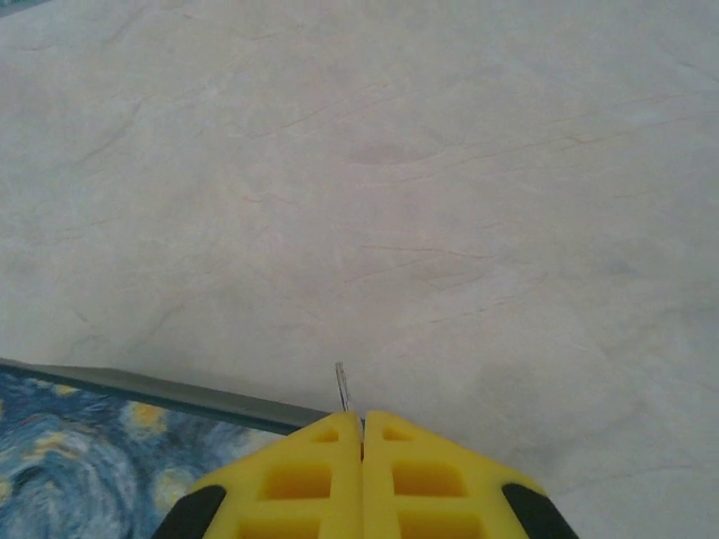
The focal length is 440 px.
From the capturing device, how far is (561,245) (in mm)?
185

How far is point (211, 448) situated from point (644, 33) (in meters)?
0.245

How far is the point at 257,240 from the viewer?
229 millimetres

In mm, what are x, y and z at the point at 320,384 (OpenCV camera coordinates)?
(-15, 52, 201)

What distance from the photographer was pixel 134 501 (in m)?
0.131

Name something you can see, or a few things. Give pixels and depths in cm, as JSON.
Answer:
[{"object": "key", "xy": [342, 387], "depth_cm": 19.7}]

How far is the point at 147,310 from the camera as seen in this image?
23.9 cm

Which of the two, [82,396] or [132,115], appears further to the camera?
[132,115]

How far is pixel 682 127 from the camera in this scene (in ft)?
0.600

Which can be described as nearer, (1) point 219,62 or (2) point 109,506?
(2) point 109,506

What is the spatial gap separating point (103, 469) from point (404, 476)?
111 mm

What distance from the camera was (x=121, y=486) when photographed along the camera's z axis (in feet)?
0.436

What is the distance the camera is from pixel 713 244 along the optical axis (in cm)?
16.9

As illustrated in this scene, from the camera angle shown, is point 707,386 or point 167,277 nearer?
point 707,386

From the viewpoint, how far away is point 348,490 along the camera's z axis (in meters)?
0.063

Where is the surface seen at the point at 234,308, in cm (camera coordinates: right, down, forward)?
(-6.1, 1.9, 22.3)

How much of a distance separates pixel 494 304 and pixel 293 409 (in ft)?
0.326

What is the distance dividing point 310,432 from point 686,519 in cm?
15.3
